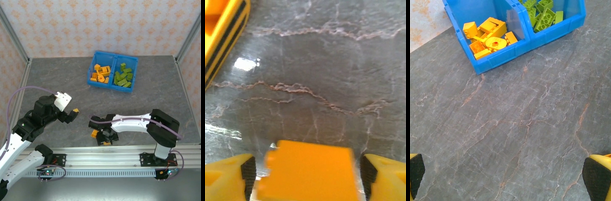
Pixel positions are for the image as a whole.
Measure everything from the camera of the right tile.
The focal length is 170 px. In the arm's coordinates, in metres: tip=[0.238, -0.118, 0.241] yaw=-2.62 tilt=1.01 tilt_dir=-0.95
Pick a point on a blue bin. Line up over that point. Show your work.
Blue bin: pixel (499, 60)
Where the gripper would land: (526, 187)
Offset right in the picture ≈ -0.041 m
Offset up in the picture ≈ 0.277 m
Picture right, in the arm's axes = (cos(yaw), sin(yaw)) = (cos(-2.62), sin(-2.62)) = (-0.867, -0.498)
Picture up, in the arm's axes = (-sin(yaw), cos(yaw)) = (0.498, -0.867)
Move = offset right * picture right + offset up * picture up = -0.041 * (-0.867, -0.498) + 0.277 * (0.498, -0.867) = (0.173, -0.220) m
Goal = tip + move = (0.238, -0.118) + (0.173, -0.220) = (0.411, -0.338) m
Length of the move = sqrt(0.173^2 + (-0.220)^2) = 0.280 m
Lined up already (within 0.02 m)? 0.280 >= 0.02, so no
